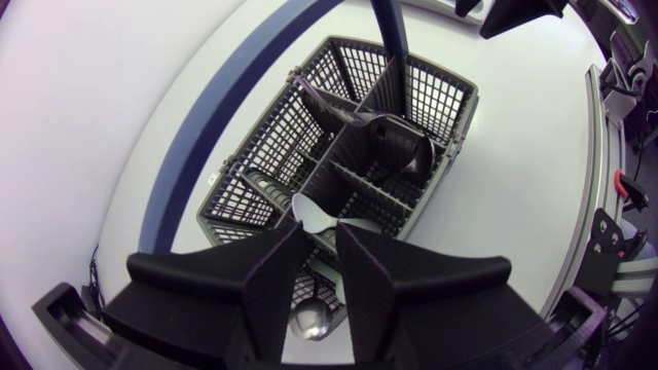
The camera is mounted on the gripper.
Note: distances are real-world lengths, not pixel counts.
- what is distance between point 203,188 and point 508,237
- approx 440 mm
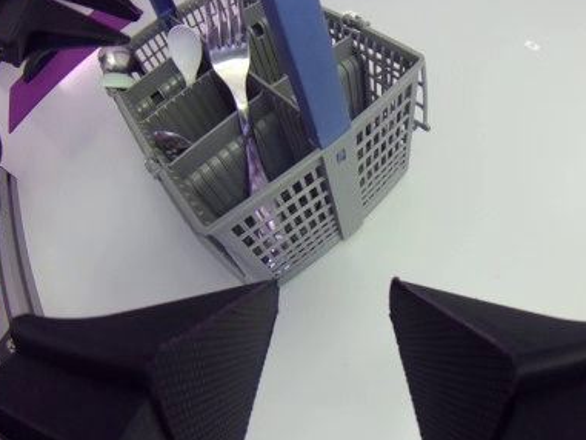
- what is distance between the fork @ 226,73 and point 262,206
- approx 99 mm
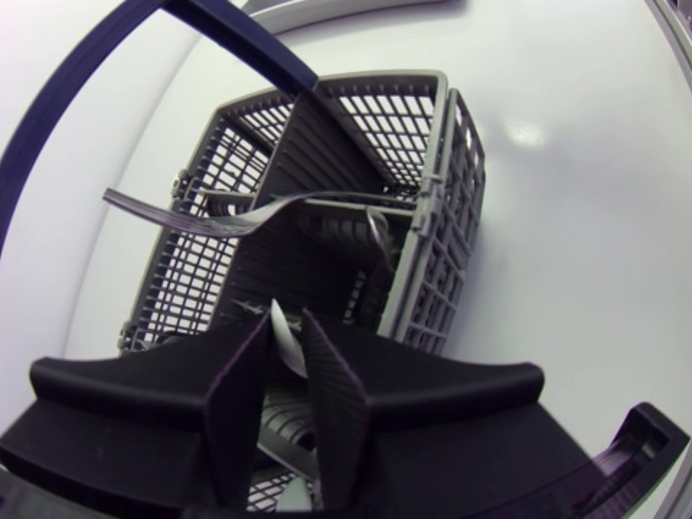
- what is distance between point 436,159 and point 524,261
- approx 117 mm
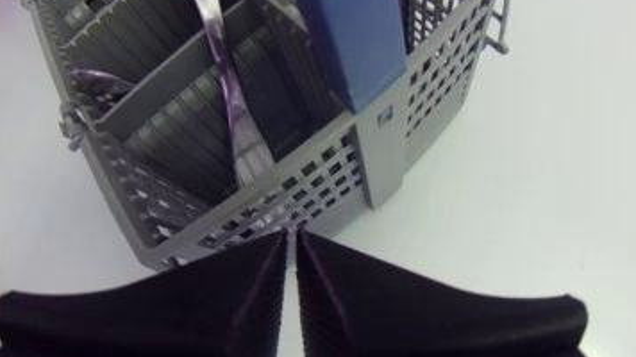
- what is distance between point 608,65 and point 563,102
- approx 50 mm
